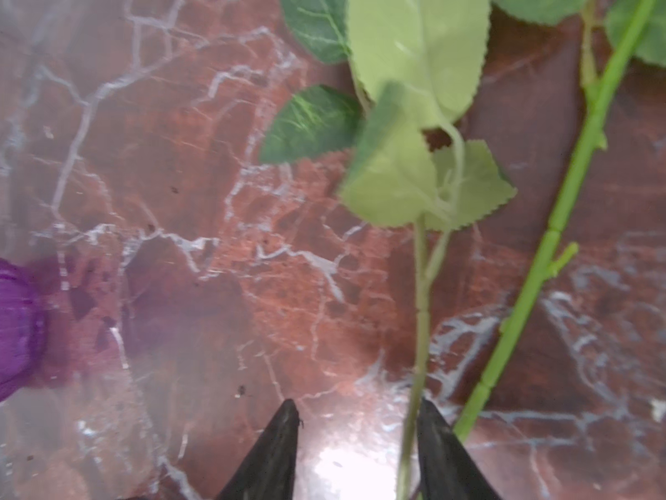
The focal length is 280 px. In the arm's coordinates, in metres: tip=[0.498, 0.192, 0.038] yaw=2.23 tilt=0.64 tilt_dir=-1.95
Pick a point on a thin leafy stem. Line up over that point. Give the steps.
Thin leafy stem: pixel (421, 311)
Going straight down, the gripper lands at: (378, 384)
Error right in the image ≈ 0.018 m
Error up in the image ≈ 0.030 m
Image right, in the arm's axes = (cos(yaw), sin(yaw)) = (cos(2.23), sin(2.23)) = (-0.612, 0.790)
Image up, in the arm's axes = (-sin(yaw), cos(yaw)) = (-0.790, -0.612)
Move = error right · image right + error up · image up = 0.018 · (-0.612, 0.790) + 0.030 · (-0.790, -0.612) = (-0.035, -0.004) m
Goal = tip + move = (0.498, 0.192) + (-0.035, -0.004) = (0.463, 0.188) m
Length of the move = √((-0.035)² + (-0.004)²) = 0.035 m
Lined up before the move (within 0.02 m)? 0.035 ≥ 0.02, so no
